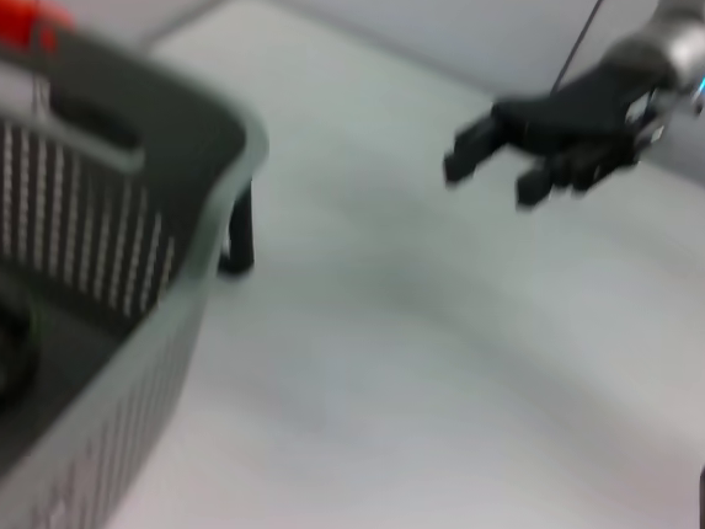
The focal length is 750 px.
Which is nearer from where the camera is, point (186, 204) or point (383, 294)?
point (186, 204)

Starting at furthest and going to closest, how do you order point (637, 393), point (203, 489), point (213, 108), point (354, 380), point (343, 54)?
point (343, 54)
point (637, 393)
point (354, 380)
point (203, 489)
point (213, 108)

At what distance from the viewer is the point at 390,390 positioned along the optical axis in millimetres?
481

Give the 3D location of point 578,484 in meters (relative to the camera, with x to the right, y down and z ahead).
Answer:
(0.141, 0.137, 0.473)

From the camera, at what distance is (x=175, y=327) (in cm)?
27.0

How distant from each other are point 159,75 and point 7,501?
20.6cm

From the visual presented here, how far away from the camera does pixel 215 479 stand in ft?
1.311

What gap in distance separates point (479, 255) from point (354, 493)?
0.260 metres

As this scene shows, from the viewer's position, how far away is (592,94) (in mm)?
402

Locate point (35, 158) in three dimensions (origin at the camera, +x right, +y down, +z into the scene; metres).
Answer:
(-0.168, -0.056, 0.396)

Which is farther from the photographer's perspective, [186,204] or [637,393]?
[637,393]

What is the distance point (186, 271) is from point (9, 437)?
0.171m

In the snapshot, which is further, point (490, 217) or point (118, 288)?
point (490, 217)

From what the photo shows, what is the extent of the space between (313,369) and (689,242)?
0.437 meters

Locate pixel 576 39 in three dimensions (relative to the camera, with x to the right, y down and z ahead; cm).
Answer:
(24.2, -24.3, 82.2)

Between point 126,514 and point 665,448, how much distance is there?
0.356 metres

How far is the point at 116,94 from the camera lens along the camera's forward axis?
357 mm

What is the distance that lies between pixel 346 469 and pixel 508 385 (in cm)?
14.5

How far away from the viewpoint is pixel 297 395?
0.456 meters

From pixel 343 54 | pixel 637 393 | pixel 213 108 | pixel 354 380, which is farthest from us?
pixel 343 54

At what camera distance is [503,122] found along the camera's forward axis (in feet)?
1.291

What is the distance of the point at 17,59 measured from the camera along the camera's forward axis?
1.194ft

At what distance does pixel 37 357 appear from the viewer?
16.20 inches
